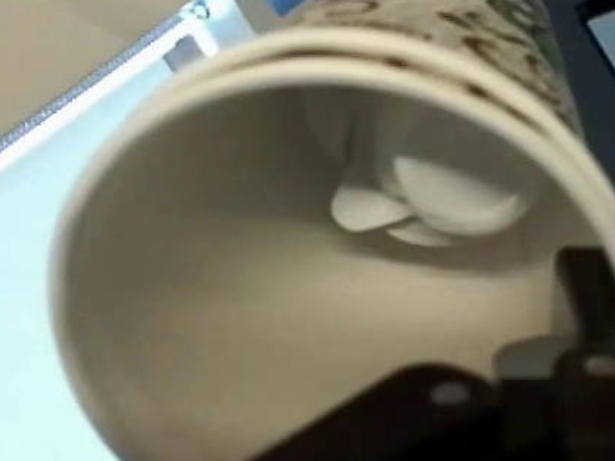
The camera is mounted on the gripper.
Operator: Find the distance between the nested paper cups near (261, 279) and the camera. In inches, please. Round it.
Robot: 8 in.
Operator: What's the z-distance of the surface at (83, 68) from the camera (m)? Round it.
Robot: 0.94 m.
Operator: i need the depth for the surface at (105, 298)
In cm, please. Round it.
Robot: 18 cm.
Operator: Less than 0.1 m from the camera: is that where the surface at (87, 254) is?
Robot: No.
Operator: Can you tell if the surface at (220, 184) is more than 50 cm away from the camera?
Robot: No.
